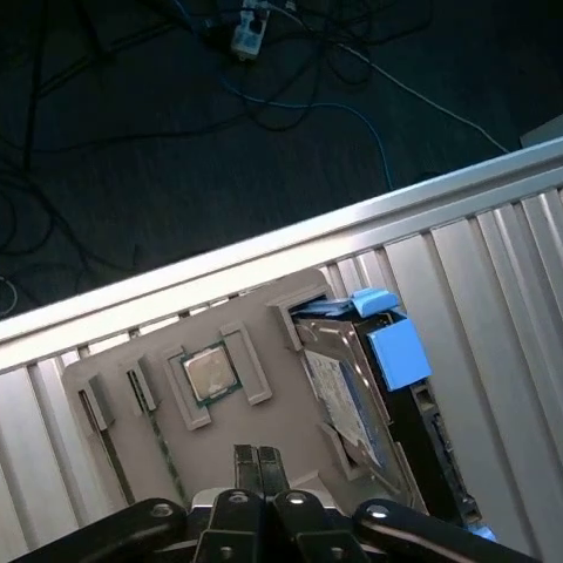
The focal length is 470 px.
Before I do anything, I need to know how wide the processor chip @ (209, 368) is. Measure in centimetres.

3.2 cm

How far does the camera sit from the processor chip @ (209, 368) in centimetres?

33.3 cm

